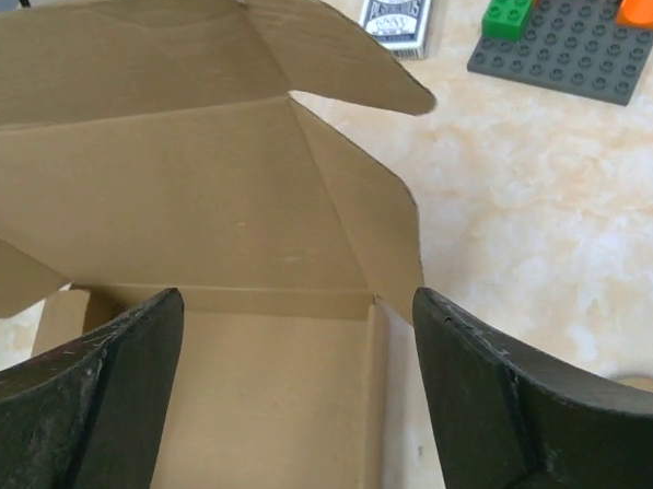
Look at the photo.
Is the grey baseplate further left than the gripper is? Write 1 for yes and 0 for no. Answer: 0
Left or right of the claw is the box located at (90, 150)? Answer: left
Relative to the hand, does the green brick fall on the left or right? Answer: right
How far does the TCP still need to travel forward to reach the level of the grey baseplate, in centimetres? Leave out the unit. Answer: 27.4
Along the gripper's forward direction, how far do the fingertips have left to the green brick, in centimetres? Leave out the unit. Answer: 30.5
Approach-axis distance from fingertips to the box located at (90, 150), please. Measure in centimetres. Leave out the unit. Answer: 8.7
